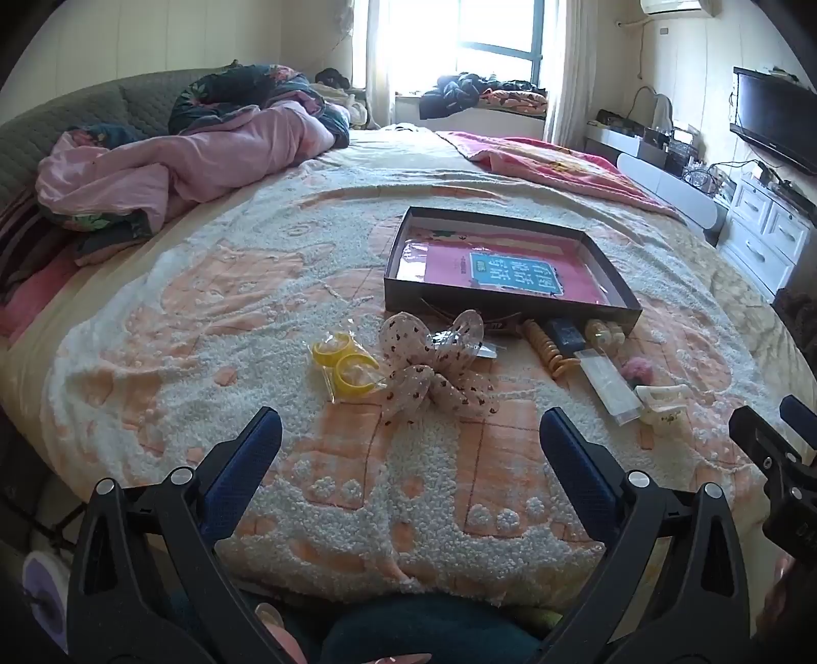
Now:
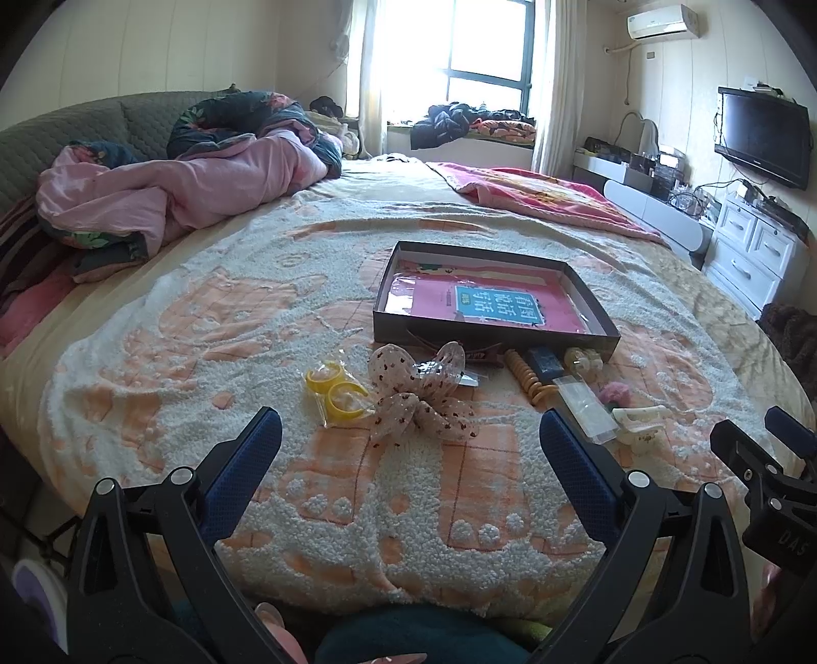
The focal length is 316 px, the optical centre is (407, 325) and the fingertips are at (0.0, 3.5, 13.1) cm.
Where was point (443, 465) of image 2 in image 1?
[460, 444]
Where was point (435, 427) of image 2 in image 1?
[451, 403]
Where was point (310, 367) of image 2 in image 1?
[317, 339]
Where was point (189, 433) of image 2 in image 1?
[190, 413]
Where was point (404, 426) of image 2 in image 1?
[418, 401]
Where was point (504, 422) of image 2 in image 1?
[524, 398]
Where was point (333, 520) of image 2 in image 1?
[341, 505]
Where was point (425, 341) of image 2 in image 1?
[439, 310]
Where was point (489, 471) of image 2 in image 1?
[508, 450]
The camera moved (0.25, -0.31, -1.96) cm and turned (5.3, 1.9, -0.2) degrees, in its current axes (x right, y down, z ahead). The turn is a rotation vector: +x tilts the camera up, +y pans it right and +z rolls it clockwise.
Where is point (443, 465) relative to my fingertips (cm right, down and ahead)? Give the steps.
In image 1: (460, 444)
Lens distortion: too large to triangulate
Depth by eye ≈ 22.3 cm
Right of the camera ≈ 2.7 cm
Down from the camera ≈ 10.6 cm
Offset = (right, down, depth) - fingertips = (2.7, 10.6, 22.3) - (0.0, 3.5, 13.1) = (2.7, 7.1, 9.2) cm
If I closed now, would that point be between the fingertips? no
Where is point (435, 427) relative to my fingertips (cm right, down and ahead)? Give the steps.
In image 1: (451, 403)
Lens distortion: small
Without the rotation = (451, 403) rotated by (-5.3, -1.9, 0.2) degrees = (441, 435)
Shift in y = 435 - 427 = 8 px, too small to triangulate
Depth by eye ≈ 23.3 cm
Right of the camera ≈ 2.1 cm
Down from the camera ≈ 7.8 cm
Offset = (right, down, depth) - fingertips = (2.1, 7.8, 23.3) - (0.0, 3.5, 13.1) = (2.1, 4.3, 10.2) cm
If I closed now, would that point be between the fingertips? no
